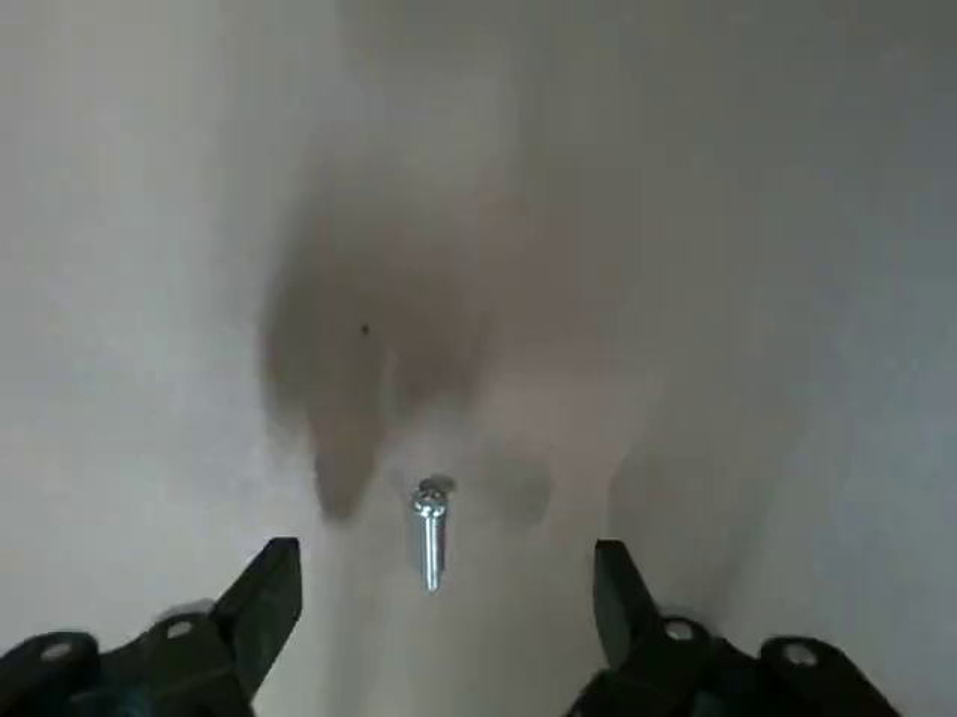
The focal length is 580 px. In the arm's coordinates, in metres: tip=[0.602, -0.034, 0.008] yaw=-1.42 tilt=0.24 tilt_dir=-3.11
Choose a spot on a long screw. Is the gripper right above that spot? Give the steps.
Long screw: at (431, 531)
Going straight down, the gripper lands at: (453, 533)
Gap right in the picture ≈ -0.005 m
Gap up in the picture ≈ 0.004 m
Picture right, in the arm's axes = (cos(yaw), sin(yaw)) = (cos(-1.42), sin(-1.42)) = (0.150, -0.989)
Picture up, in the arm's axes = (-sin(yaw), cos(yaw)) = (0.989, 0.150)
Move = gap right * picture right + gap up * picture up = -0.005 * (0.150, -0.989) + 0.004 * (0.989, 0.150) = (0.003, 0.006) m
Target = tip + move = (0.602, -0.034) + (0.003, 0.006) = (0.605, -0.028) m
Distance to move = sqrt(0.003^2 + 0.006^2) = 0.007 m
Lined up (within 0.02 m)? 0.007 < 0.02, so yes
